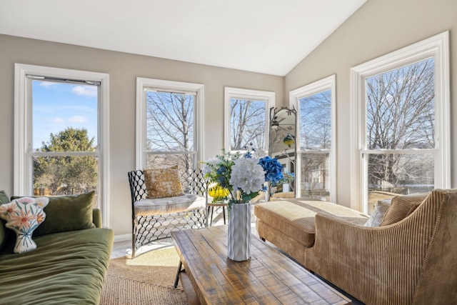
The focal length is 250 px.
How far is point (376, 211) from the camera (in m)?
1.683
